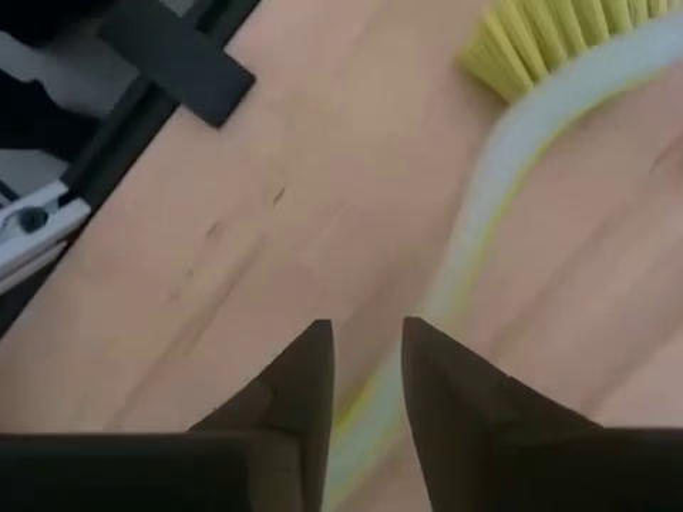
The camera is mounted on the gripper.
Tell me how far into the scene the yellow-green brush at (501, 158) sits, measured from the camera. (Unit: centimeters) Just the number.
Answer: 15.3
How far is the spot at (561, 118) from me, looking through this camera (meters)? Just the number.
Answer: 0.149
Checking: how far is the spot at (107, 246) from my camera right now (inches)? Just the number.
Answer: 7.1
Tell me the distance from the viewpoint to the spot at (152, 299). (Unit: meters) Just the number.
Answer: 0.180
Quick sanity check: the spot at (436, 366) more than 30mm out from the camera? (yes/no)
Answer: yes
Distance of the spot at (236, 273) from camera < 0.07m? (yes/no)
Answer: no
